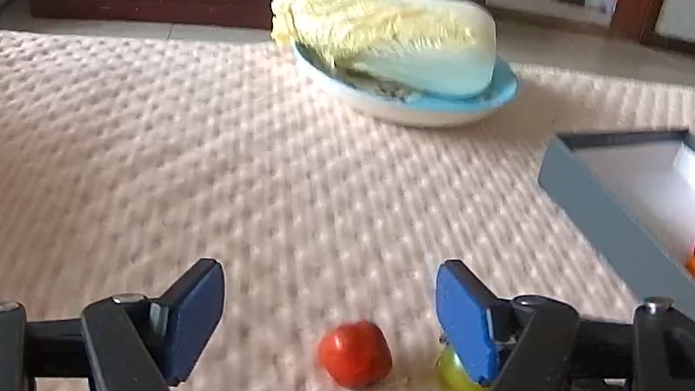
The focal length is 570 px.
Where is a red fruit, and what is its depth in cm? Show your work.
Pixel: (354, 353)
Opposite edges: (325, 371), (386, 340)
Apparent span = √((386 - 325)² + (371 - 340)²) = 68 px
Actual span ≈ 3.0 cm
Distance = focal length × actual span / apparent span = 570 × 3.0 / 68 = 25.1 cm
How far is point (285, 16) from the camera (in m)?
0.488
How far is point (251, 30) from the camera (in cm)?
181.1
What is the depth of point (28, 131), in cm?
37.1
